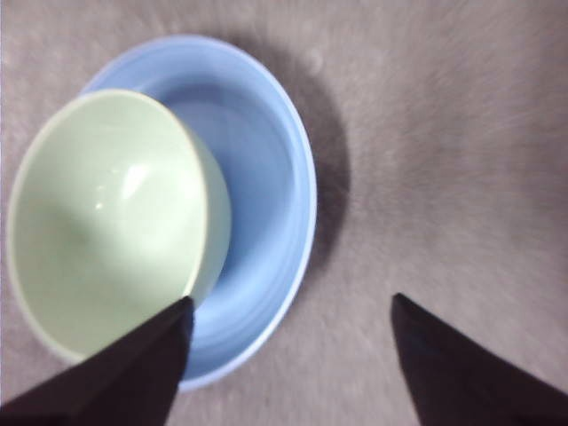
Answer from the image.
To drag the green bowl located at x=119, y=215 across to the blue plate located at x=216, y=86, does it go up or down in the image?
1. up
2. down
1
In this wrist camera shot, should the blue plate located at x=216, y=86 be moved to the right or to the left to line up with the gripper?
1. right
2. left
1
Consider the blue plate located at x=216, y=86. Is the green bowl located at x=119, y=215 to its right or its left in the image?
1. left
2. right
1
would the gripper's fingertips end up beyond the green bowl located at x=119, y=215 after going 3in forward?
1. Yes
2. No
2
